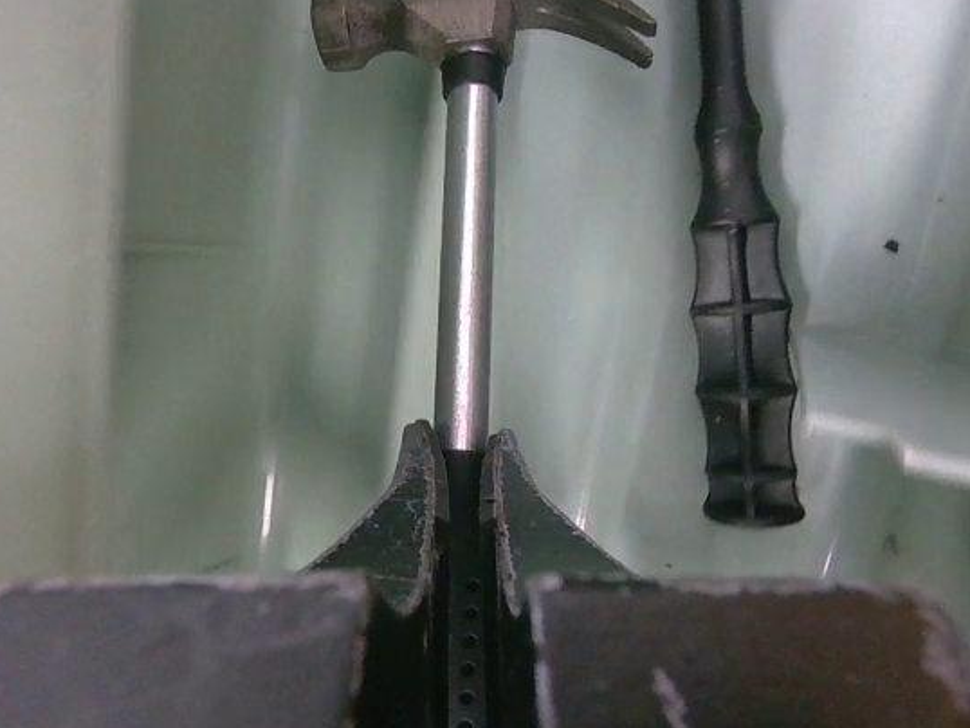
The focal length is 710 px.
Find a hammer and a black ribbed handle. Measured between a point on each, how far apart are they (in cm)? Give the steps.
Hammer: pixel (469, 251), depth ≈ 12.5 cm
Black ribbed handle: pixel (738, 327), depth ≈ 16.4 cm
Offset across the image ≈ 6.3 cm
Depth offset = 16.4 − 12.5 = 3.9 cm
Total distance = √(offset across the image² + depth offset²) = √(6.3² + 3.9²) = 7.4 cm
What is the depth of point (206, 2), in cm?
19.2
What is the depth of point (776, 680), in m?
0.031
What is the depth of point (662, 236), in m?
0.185
